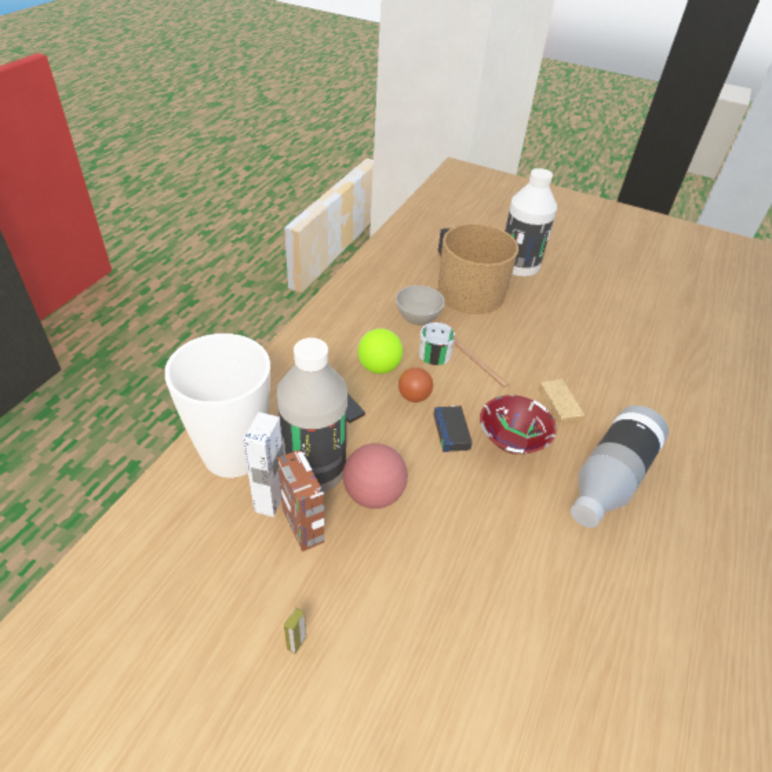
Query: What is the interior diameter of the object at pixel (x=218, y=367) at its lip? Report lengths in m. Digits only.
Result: 0.091
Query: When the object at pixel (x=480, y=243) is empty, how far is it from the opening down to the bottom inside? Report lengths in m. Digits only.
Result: 0.081
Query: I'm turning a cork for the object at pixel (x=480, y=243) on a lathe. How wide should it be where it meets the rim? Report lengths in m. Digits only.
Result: 0.099
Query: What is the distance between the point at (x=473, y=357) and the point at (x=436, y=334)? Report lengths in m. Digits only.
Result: 0.058
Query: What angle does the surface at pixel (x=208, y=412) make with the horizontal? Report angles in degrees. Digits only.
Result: 87
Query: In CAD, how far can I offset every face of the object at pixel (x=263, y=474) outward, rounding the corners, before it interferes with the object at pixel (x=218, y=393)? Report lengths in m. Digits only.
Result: 0.012
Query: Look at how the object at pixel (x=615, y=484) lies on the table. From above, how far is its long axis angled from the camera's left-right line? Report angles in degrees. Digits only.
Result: 52
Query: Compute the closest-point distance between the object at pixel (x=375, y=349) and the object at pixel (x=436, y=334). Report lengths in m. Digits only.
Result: 0.030
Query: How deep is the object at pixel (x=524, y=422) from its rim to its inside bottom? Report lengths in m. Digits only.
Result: 0.030
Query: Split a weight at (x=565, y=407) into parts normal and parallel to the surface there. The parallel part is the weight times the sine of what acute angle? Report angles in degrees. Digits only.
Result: 1
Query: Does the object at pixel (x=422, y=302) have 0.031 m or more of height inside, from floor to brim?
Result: no
